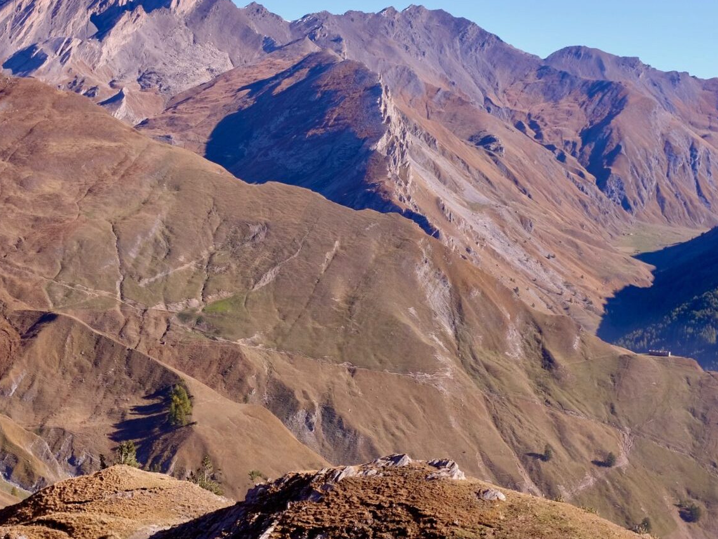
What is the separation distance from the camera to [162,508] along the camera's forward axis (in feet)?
161

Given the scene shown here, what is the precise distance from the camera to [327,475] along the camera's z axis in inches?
1828

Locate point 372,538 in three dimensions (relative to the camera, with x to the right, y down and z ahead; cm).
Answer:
(56, 1187, 4013)

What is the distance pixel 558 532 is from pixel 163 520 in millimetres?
19520

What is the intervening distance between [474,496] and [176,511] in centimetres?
1638

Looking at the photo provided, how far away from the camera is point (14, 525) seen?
40364 millimetres

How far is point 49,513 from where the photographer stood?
4532 cm

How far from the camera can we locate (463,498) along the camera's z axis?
44341 mm

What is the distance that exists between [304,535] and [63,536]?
1057cm

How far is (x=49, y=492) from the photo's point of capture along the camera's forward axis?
49875 millimetres

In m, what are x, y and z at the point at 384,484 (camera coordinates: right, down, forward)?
(1.27, 10.83, 45.75)

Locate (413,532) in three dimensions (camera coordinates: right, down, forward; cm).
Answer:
(243, 1178, 4070)

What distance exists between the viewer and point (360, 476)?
46832mm

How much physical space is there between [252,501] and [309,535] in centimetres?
617

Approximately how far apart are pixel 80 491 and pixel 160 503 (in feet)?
15.3

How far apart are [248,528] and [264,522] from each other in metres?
0.80

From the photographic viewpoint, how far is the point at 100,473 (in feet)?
176

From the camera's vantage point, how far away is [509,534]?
4139 centimetres
